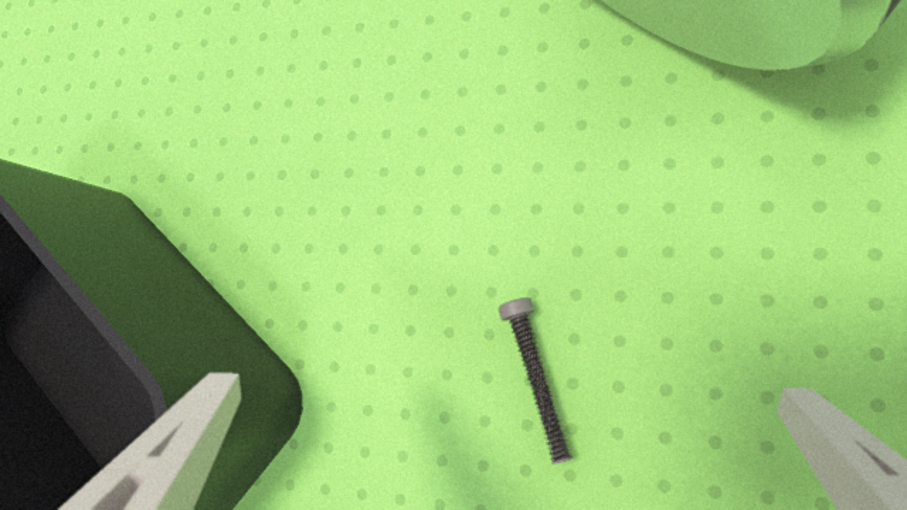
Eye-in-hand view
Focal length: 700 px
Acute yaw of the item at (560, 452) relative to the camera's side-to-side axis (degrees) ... 73
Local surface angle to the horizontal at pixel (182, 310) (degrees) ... 90
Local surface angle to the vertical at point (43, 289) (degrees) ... 90
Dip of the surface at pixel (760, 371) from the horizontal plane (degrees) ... 0
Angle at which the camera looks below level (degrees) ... 70
